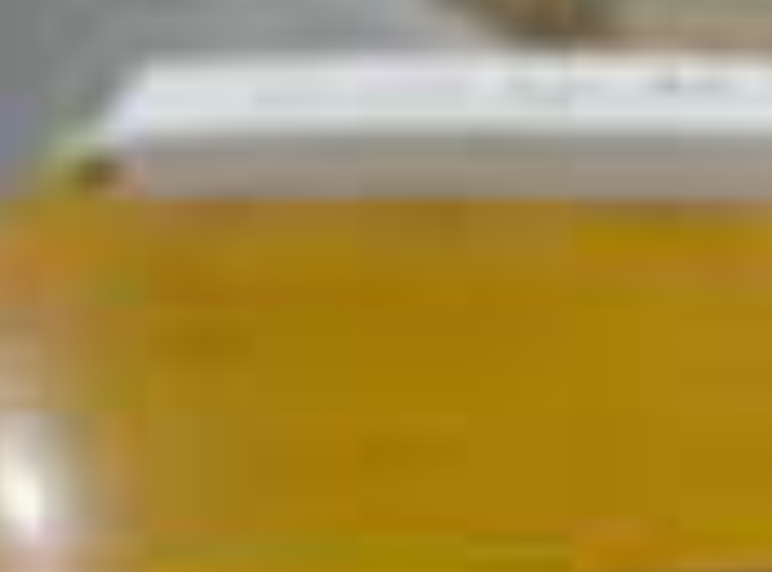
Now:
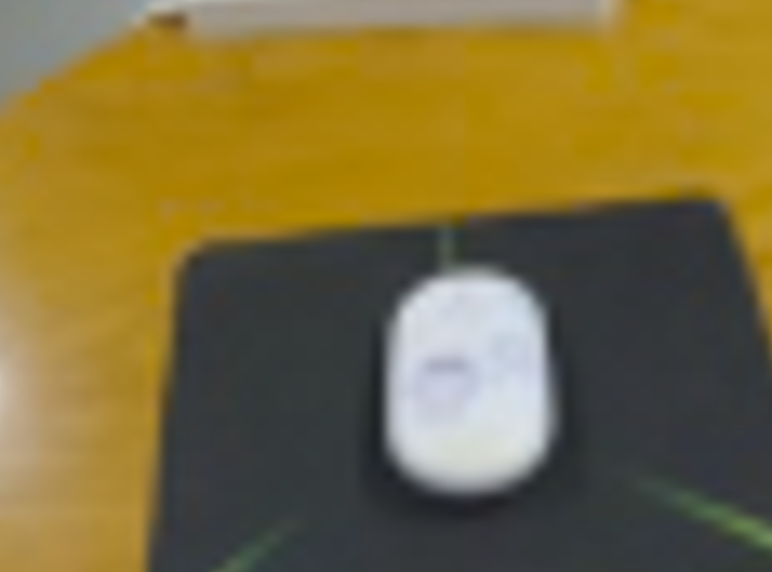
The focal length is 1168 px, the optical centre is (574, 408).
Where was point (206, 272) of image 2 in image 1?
out of view
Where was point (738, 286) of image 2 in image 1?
out of view
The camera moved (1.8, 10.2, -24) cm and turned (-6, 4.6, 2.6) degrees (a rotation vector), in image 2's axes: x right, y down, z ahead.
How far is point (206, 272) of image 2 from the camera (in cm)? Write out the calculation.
In image 1: out of view, so can't triangulate
Depth: about 49.4 cm
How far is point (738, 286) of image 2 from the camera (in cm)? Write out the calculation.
In image 1: out of view, so can't triangulate
Depth: about 49.0 cm
